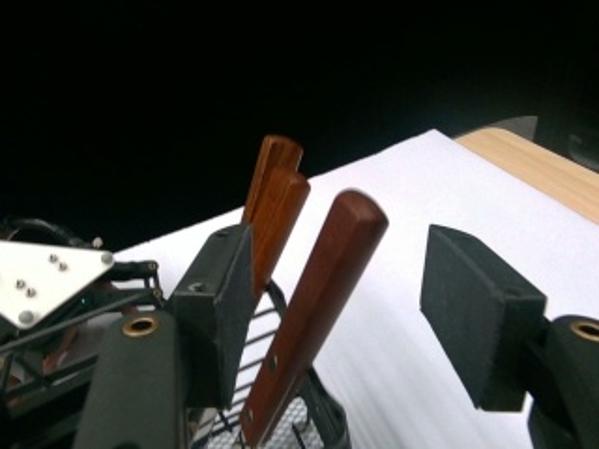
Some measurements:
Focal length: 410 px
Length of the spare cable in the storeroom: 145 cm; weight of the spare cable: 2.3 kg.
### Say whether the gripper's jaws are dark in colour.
Yes, they are.

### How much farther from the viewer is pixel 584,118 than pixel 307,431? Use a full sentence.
The front-to-back separation from pixel 307,431 back to pixel 584,118 is 1066 mm.

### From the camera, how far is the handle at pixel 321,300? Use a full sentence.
Relative to the camera, the handle at pixel 321,300 sits at a depth of 111 mm.

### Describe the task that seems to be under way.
Gripping a brown handle in a basket.

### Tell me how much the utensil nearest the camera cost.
Can't tell from the photo.

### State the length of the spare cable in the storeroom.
The spare cable in the storeroom is 145 cm long.

